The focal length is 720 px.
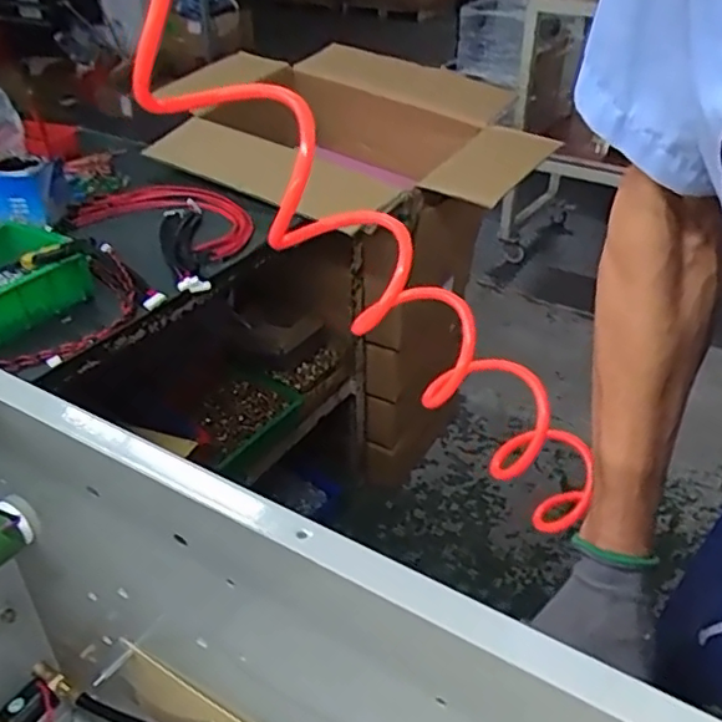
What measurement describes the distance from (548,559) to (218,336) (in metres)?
0.84

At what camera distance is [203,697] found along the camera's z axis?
38.2 centimetres

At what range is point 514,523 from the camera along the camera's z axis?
5.372 feet

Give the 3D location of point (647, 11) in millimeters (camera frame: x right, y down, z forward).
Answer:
(144, -176, 361)

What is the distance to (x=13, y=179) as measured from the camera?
3.546 ft

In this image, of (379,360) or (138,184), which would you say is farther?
(379,360)

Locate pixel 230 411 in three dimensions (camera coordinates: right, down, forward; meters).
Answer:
(-0.238, 0.092, 1.314)

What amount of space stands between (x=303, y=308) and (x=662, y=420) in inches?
52.98

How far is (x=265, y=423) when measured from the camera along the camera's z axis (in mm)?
1300

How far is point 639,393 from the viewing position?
468 mm

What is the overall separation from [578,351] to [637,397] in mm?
1936

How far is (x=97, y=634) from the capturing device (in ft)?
1.65

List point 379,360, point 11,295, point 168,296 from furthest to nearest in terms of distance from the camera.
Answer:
point 379,360 → point 168,296 → point 11,295

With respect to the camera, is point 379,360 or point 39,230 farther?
point 379,360

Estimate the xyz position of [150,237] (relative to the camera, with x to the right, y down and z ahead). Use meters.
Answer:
(-0.333, -0.195, 1.131)

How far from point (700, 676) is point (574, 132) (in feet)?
8.23

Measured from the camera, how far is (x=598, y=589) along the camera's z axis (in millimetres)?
489

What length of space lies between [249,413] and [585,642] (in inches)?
35.96

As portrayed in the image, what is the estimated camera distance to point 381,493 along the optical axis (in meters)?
1.69

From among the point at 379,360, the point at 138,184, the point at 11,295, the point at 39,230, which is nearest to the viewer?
the point at 11,295

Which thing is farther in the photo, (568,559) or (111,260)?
(568,559)

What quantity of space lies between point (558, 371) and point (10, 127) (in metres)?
1.61

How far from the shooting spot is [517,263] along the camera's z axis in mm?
2668
